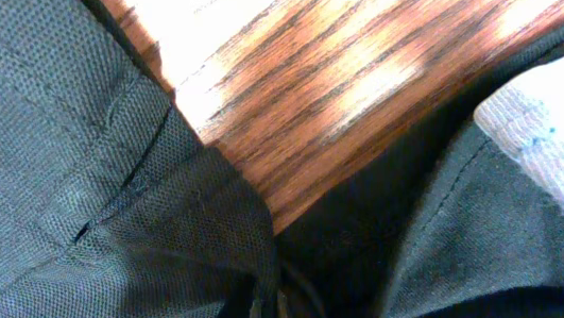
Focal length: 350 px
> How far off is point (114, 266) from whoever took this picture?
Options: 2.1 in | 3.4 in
3.4 in
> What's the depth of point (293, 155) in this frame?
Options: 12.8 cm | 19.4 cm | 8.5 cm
8.5 cm
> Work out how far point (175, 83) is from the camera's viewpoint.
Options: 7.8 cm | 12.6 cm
7.8 cm
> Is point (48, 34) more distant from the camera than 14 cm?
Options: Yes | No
No
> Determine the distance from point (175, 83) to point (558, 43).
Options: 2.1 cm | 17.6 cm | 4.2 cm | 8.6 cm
8.6 cm
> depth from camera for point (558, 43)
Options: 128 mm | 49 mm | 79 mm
79 mm
